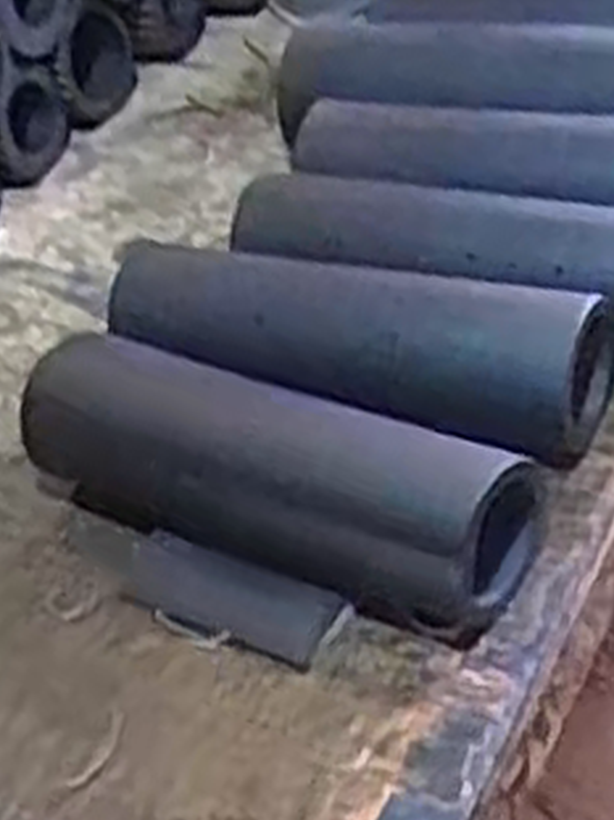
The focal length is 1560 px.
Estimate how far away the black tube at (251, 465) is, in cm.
52.0
